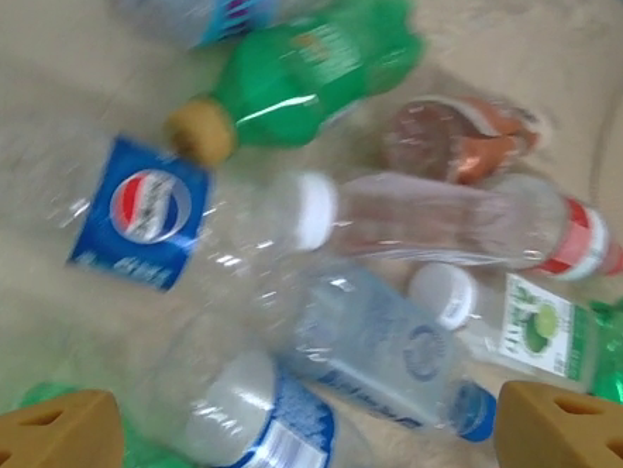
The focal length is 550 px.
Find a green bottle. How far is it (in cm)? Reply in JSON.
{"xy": [305, 79], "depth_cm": 25.7}
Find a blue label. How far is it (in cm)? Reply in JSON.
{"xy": [276, 432], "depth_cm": 22.5}
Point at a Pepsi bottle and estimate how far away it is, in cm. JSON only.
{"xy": [121, 207], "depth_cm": 20.3}
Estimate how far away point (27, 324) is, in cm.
23.0
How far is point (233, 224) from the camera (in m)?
0.225
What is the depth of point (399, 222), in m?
0.284
